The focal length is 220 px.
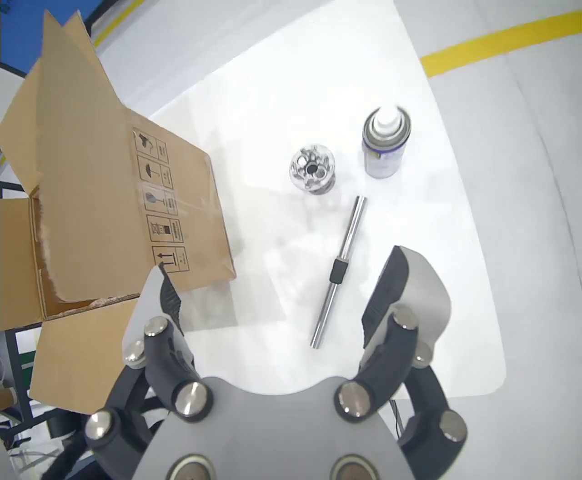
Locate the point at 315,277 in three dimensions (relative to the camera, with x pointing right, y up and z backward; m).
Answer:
(0.045, -0.054, -0.331)

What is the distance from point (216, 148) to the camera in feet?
1.31

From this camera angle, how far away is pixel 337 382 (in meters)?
0.06

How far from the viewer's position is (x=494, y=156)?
2.406 ft

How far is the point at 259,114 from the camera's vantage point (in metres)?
0.36

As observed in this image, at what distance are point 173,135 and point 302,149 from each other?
0.20 meters

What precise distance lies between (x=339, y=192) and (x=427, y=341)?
26.4 centimetres

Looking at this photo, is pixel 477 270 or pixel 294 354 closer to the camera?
pixel 477 270

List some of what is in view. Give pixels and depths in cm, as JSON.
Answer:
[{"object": "metal spool", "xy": [313, 169], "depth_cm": 27.6}, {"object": "steel rod", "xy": [349, 226], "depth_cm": 30.6}, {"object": "upright spray can", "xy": [385, 145], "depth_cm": 20.8}]

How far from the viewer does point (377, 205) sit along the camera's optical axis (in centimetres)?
29.7

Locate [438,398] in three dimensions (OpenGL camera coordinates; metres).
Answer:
(0.052, -0.052, -0.071)

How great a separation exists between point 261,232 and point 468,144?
2.937ft

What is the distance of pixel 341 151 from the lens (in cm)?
31.5

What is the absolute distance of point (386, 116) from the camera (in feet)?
0.63

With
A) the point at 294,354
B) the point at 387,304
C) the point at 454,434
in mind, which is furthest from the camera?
the point at 294,354

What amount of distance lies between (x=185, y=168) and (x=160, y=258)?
6.12 inches

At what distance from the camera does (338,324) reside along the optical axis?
0.32 m

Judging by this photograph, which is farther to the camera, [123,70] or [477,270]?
[123,70]
